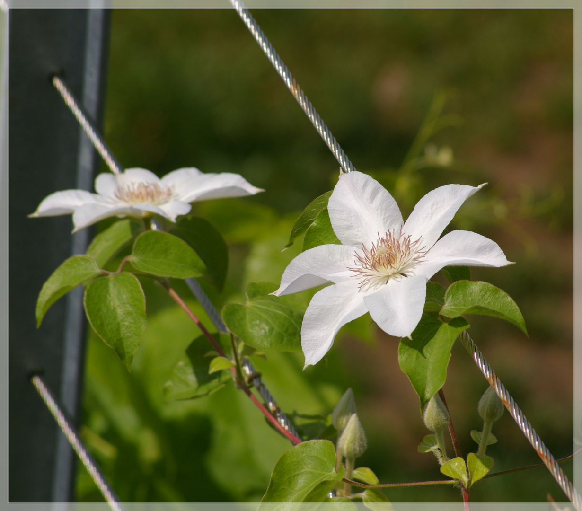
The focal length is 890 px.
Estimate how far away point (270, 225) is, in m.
0.81
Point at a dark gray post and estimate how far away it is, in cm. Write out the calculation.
Pixel: (47, 239)
Opposite edges: (36, 501), (57, 12)
Size in the image = sqrt((57 - 36)^2 + (501 - 12)^2) = 489 px
True size: about 32.5 cm
Depth = focal length * true size / size in the image = 890 * 32.5 / 489 = 59.2 cm
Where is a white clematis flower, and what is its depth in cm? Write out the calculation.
Pixel: (381, 260)
Opposite edges: (301, 330), (482, 185)
Size in the image = sqrt((482 - 301)^2 + (330 - 185)^2) = 232 px
True size: about 11.1 cm
Depth = focal length * true size / size in the image = 890 * 11.1 / 232 = 42.6 cm
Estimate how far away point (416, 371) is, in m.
0.40
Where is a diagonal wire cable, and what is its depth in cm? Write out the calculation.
Pixel: (87, 126)
Opposite edges: (53, 75), (119, 173)
Size in the image = sqrt((119 - 53)^2 + (173 - 75)^2) = 118 px
True size: about 7.2 cm
Depth = focal length * true size / size in the image = 890 * 7.2 / 118 = 54.3 cm
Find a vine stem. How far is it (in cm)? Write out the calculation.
Pixel: (232, 369)
Opposite edges: (163, 281), (293, 443)
Size in the image = sqrt((293 - 163)^2 + (443 - 281)^2) = 208 px
True size: about 11.6 cm
Depth = focal length * true size / size in the image = 890 * 11.6 / 208 = 49.6 cm
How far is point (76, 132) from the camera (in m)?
0.60
